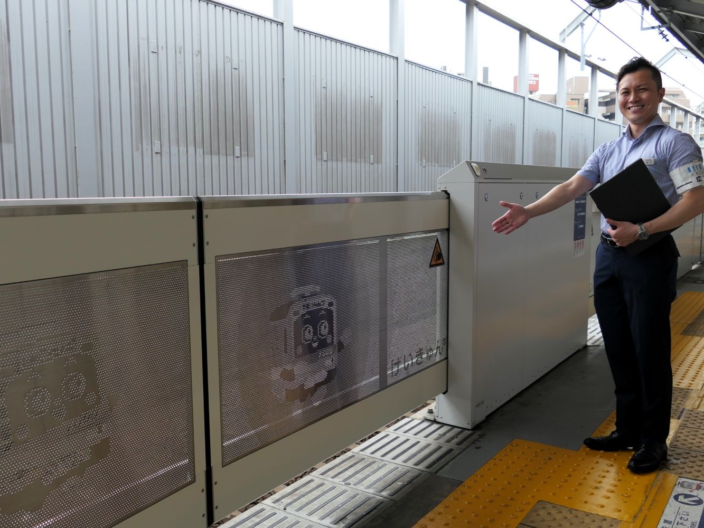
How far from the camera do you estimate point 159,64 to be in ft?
21.2

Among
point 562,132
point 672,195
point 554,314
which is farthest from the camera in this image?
point 562,132

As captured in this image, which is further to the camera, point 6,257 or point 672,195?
point 672,195

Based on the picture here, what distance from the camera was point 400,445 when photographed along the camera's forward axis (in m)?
3.19

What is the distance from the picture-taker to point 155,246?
5.78ft

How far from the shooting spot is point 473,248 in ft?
10.8

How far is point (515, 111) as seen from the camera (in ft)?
50.6

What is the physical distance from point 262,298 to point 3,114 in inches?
170

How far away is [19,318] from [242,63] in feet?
21.7

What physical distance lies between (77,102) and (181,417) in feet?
15.8

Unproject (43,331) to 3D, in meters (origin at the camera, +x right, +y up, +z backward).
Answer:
(-0.76, -0.17, -1.51)

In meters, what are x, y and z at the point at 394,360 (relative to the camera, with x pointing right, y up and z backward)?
(0.20, -0.47, -2.98)

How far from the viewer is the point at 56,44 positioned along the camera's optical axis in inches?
221

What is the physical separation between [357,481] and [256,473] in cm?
73

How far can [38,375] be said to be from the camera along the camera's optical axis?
152cm

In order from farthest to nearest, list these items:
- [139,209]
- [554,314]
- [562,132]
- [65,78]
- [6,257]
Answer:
[562,132]
[65,78]
[554,314]
[139,209]
[6,257]

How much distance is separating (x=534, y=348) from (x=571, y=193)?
133 centimetres

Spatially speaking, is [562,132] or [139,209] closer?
[139,209]

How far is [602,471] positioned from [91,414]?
225cm

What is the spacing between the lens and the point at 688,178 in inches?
103

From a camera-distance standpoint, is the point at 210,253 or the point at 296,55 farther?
the point at 296,55

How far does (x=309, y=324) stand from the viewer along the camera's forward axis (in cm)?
240

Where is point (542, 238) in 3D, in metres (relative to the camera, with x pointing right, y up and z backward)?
(1.25, 0.16, -4.09)
